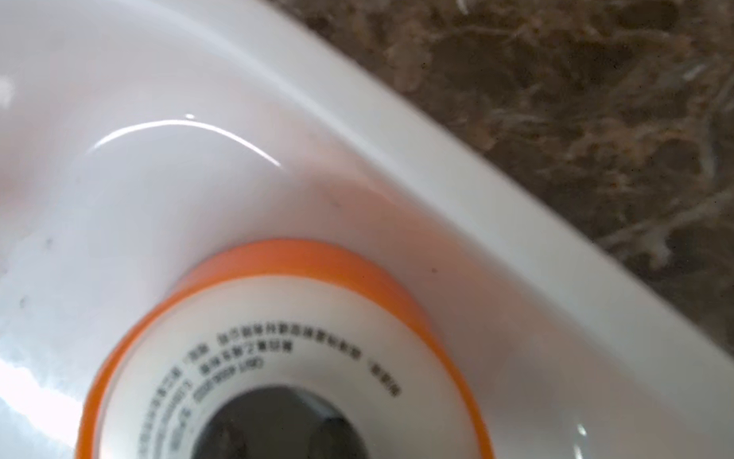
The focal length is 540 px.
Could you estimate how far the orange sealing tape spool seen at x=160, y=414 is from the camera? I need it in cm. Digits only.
8.9
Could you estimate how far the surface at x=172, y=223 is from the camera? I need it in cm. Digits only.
11.1
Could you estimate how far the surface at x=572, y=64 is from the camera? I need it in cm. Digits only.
11.4
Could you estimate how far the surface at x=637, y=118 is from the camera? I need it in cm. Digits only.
11.7
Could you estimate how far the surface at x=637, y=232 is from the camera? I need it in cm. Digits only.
12.1
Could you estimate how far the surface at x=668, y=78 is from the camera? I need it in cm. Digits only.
11.6
